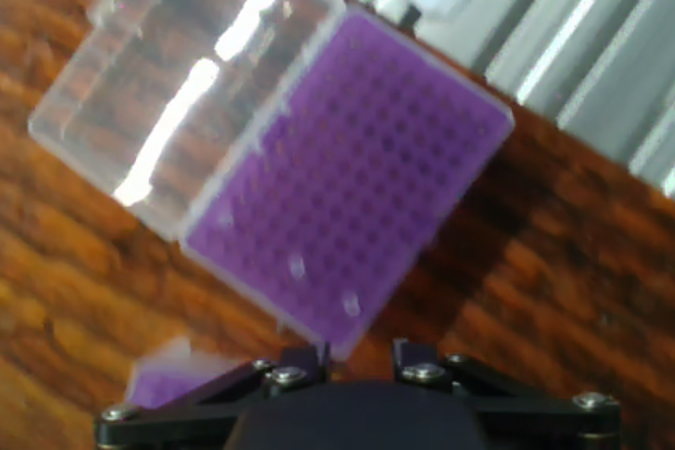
Camera-to-purple grid at [331, 204] range, in mm? Answer in JSON.
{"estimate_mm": 289}

How wide does the purple grid at [331, 204] measure, in mm? Answer in JSON.
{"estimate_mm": 79}

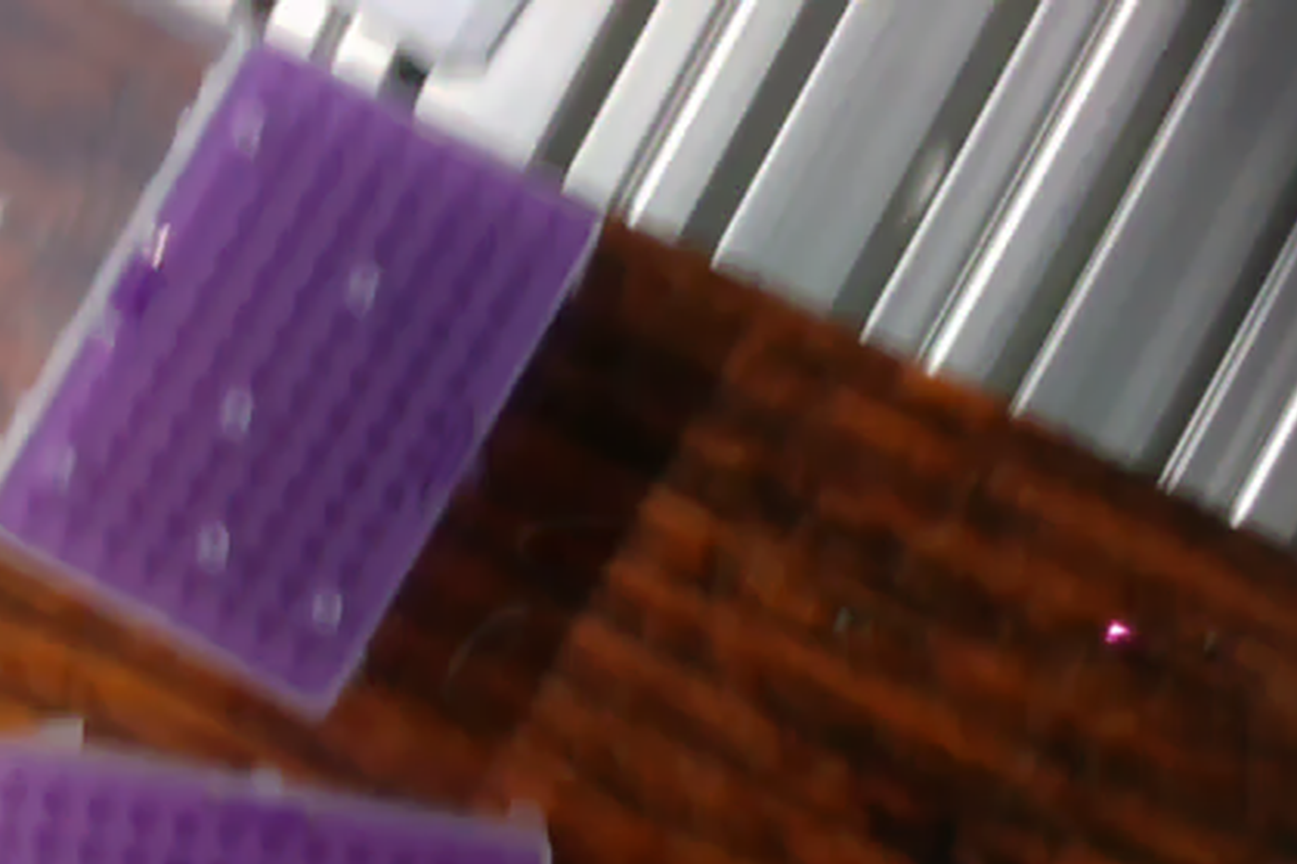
Camera-to-purple grid at [348, 298] range, in mm? Answer in JSON.
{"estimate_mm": 286}

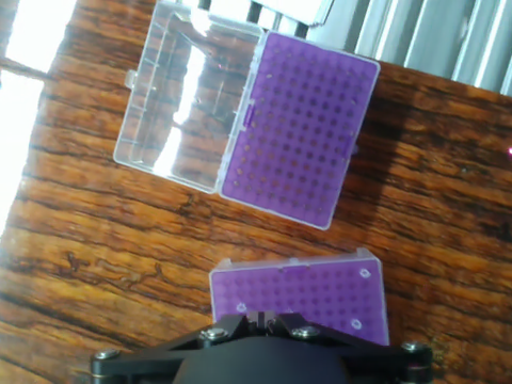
Camera-to-purple grid at [312, 91] range, in mm? Answer in JSON.
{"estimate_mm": 338}

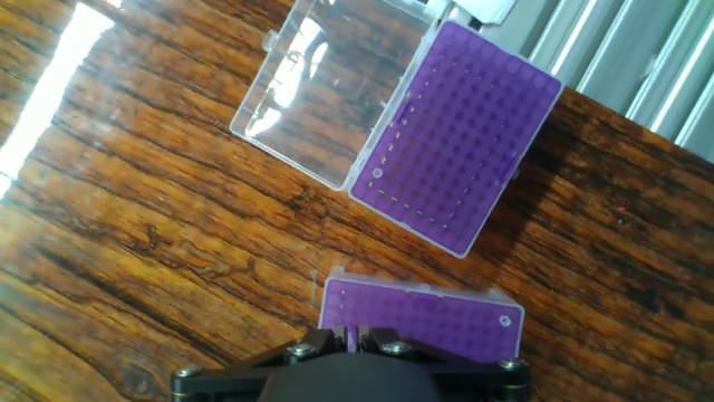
Camera-to-purple grid at [482, 96] range, in mm? Answer in JSON.
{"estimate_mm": 300}

